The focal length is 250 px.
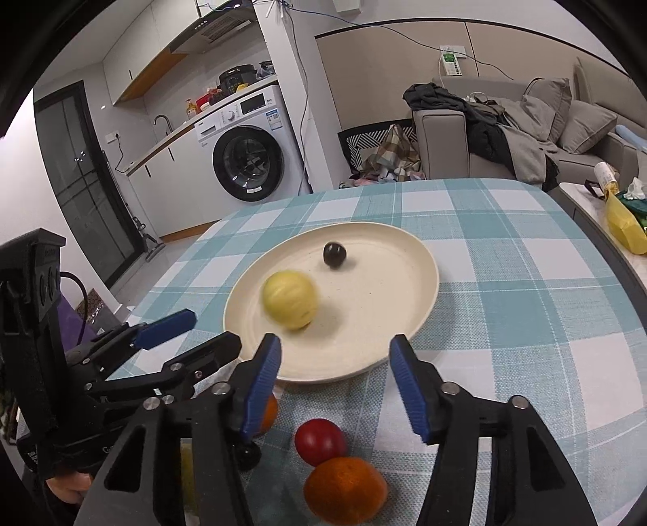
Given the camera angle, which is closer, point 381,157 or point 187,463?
point 187,463

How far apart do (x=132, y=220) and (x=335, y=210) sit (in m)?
2.16

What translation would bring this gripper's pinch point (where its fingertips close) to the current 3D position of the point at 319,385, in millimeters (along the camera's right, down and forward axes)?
(-11, 34, 25)

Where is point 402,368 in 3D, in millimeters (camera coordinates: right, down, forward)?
(28, 36, 94)

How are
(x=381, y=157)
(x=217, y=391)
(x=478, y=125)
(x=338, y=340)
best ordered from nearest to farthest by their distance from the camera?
(x=217, y=391) < (x=338, y=340) < (x=478, y=125) < (x=381, y=157)

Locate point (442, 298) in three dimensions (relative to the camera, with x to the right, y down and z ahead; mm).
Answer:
(86, 16, 183)

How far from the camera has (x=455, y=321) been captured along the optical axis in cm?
16.4

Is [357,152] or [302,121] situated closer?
[302,121]

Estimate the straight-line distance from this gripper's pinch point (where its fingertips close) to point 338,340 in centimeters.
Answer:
4.9

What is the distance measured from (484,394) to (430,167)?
1096mm

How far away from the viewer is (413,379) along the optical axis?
0.08 meters

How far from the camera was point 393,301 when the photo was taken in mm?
191

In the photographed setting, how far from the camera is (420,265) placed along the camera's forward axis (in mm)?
198

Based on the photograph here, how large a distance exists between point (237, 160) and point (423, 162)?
102.8 cm

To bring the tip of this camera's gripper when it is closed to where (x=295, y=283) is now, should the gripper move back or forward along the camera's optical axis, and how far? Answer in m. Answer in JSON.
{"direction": "forward", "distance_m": 0.047}

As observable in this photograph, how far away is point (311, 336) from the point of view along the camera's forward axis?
7.34 inches

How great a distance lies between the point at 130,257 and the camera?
1.57 m

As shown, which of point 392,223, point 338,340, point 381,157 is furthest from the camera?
point 381,157

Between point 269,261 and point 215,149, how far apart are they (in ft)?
4.08

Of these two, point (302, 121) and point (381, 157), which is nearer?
point (302, 121)

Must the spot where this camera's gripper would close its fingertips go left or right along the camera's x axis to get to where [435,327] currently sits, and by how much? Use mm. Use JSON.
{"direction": "right", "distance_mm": 71}

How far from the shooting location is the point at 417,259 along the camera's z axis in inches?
8.05

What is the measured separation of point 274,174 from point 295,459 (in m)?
1.25

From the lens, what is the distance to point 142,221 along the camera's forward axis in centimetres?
164.4

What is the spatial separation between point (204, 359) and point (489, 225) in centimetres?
29.7

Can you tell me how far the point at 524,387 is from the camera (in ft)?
0.35

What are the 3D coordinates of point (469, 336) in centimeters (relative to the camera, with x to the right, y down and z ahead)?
(9.4, 4.0, 15.1)
